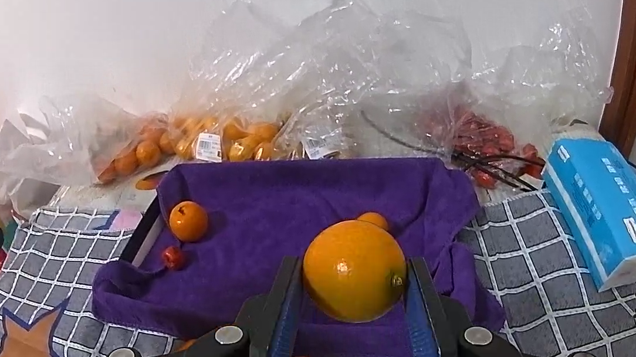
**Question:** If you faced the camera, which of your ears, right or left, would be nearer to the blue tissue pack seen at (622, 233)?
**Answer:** Left

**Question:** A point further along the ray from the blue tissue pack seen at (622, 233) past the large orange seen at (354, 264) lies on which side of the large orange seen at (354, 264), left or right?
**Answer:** Left

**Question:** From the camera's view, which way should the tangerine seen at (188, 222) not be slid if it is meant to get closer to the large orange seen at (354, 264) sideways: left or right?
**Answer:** Left

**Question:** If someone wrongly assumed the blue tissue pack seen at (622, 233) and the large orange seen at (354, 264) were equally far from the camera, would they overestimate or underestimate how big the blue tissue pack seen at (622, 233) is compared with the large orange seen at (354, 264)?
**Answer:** Underestimate

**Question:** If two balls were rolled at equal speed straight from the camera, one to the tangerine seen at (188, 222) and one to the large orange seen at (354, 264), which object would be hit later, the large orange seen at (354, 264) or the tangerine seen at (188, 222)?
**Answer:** The tangerine

